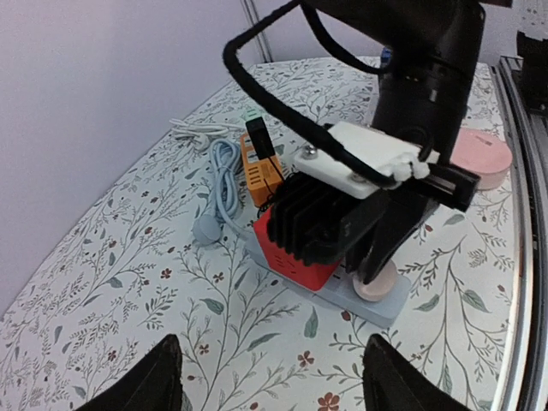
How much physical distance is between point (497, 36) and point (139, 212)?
0.917 m

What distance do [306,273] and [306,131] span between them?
0.164 meters

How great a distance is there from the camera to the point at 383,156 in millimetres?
117

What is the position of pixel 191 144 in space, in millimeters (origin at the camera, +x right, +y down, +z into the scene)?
(-170, -121, 594)

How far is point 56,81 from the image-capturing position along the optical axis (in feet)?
1.395

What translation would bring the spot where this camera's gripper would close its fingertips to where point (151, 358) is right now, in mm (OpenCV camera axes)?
(-37, -5, -18)

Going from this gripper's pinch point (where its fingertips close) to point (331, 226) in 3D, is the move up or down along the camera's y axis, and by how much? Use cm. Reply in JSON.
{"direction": "up", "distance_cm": 4.4}

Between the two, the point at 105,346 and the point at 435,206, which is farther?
the point at 105,346

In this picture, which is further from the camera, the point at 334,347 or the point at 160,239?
the point at 160,239

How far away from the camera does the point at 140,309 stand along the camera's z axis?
320 millimetres

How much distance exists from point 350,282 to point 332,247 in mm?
160

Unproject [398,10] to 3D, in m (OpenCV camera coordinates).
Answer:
(0.053, -0.079, 0.096)

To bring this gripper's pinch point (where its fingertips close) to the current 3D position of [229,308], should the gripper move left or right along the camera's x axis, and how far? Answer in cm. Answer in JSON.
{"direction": "left", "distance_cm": 4.4}

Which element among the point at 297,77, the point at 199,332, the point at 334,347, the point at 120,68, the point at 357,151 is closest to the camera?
the point at 357,151

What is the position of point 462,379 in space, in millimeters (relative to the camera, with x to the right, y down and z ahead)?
(155, 144, 171)

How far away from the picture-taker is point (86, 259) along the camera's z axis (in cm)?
42.1

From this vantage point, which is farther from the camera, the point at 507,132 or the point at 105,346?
the point at 507,132

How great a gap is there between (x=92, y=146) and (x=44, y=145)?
11.0 cm

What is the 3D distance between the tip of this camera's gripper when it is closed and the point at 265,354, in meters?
0.177

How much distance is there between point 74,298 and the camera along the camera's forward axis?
0.365 meters

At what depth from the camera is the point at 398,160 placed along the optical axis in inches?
4.49

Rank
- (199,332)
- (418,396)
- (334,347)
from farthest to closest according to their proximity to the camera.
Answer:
1. (199,332)
2. (334,347)
3. (418,396)

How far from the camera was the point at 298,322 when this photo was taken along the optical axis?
0.259 metres

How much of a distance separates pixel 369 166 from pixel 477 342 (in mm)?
212

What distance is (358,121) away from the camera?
474mm

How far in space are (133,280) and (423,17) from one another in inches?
16.16

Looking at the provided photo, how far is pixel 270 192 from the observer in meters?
0.371
